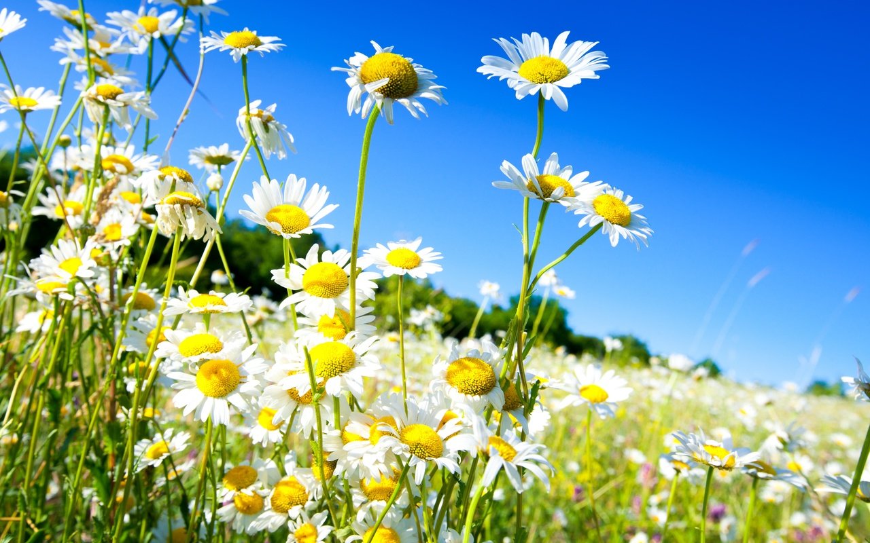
Guess how far the yellow disc floret at <391, 73> is from the lens. Reply in plain English. Answer: The yellow disc floret at <391, 73> sits about 0.209 metres away.
What distance is there between the yellow disc floret at <391, 73> and the spot at <410, 85>? Reply in plain English. Answer: Around 0.007 metres, point to point.
For this image, is the spot at <410, 85> less than 0.5 metres away from the camera? Answer yes or no. Answer: Yes
Taking depth into account, what's the distance between the spot at <322, 295> and the spot at <423, 436>? Reply in plain English. Answer: Roughly 0.050 metres.
I want to know how far the spot at <363, 357> is from the camera. Reply in plain English. Answer: Somewhere near 0.217 metres.
please estimate depth for the spot at <423, 436>
Reply in plain English. Answer: The depth is 0.205 metres.
What's the depth of the spot at <322, 295> in this frame? Reply in plain English. Answer: It's about 0.222 metres away.
